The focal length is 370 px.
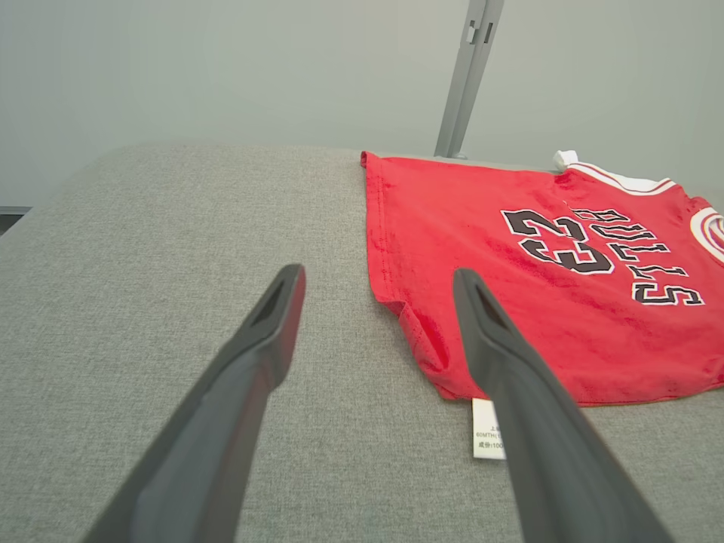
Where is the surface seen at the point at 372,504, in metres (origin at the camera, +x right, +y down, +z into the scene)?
(0.005, 0.114, 0.181)

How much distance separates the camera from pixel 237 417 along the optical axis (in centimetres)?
6.6

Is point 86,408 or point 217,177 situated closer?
point 86,408

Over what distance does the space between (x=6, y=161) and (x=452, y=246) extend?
88.7 centimetres

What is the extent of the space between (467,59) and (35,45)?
74.9cm

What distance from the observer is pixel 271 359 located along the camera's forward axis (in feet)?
0.259

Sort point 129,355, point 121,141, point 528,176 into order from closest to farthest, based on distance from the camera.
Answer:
point 129,355 < point 528,176 < point 121,141

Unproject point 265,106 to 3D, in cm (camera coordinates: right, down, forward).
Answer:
(-18.3, -31.2, 68.1)

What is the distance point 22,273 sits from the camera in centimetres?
26.0

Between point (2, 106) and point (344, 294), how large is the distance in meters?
0.797

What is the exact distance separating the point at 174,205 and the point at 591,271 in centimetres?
36.8

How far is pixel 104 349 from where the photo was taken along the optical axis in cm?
21.8

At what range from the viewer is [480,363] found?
3.22 inches

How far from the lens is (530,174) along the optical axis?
1.420ft

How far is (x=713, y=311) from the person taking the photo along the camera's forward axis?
0.281 metres

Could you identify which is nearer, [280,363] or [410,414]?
[280,363]

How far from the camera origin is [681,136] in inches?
32.84

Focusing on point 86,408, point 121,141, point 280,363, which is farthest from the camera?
point 121,141

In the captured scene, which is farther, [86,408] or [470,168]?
[470,168]

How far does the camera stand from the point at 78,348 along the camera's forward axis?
217mm

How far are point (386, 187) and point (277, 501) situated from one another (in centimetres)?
28.0

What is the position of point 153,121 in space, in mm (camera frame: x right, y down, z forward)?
(-393, -284, 675)

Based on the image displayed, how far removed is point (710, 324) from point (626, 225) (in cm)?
13.6
